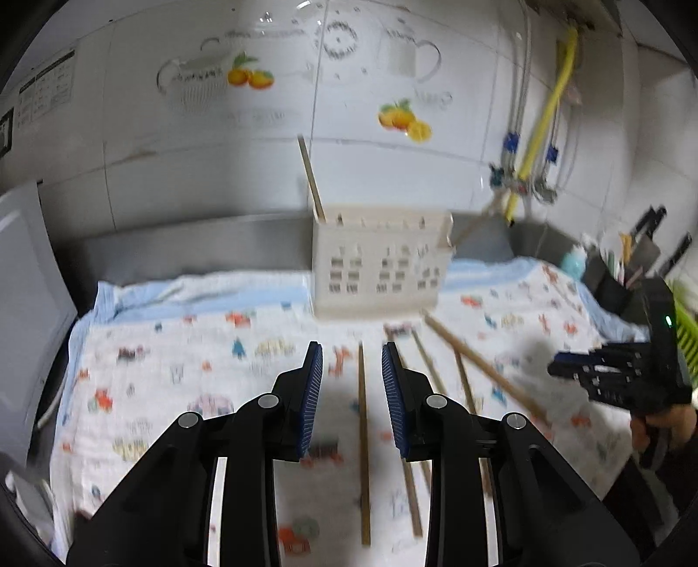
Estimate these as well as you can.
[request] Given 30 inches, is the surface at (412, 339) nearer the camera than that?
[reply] yes
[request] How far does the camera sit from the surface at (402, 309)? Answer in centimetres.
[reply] About 38.4 centimetres from the camera.
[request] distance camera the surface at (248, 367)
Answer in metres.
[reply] Its depth is about 0.285 metres.
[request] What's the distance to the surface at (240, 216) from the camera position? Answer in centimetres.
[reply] About 37.5 centimetres from the camera.
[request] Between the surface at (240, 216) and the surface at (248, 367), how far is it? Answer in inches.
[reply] I get 8.8 inches.
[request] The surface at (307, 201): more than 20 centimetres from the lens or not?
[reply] yes
